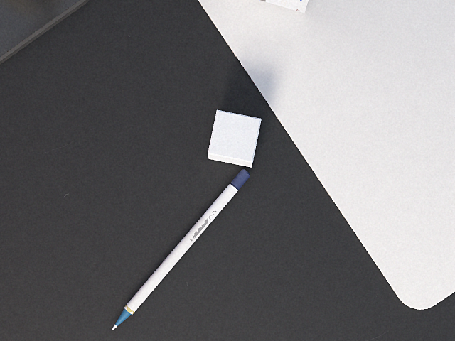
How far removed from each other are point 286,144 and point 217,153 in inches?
2.12

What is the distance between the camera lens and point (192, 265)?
0.504 metres

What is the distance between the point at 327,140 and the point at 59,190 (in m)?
0.178

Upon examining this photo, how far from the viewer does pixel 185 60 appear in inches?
20.36

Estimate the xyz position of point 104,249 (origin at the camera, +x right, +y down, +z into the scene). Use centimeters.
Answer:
(-8.0, 5.1, 50.5)

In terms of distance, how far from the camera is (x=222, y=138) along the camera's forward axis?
483 millimetres

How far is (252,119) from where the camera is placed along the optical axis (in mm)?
484

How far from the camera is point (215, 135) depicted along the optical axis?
483 millimetres

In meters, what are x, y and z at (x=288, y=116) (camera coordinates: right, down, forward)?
(0.040, -0.036, 0.511)

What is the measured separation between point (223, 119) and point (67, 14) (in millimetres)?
129

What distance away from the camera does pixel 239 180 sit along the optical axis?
50.2cm

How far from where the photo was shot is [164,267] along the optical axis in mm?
497

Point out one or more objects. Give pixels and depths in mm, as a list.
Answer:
- cube [234, 138]: 483 mm

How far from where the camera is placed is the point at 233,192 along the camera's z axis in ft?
1.647
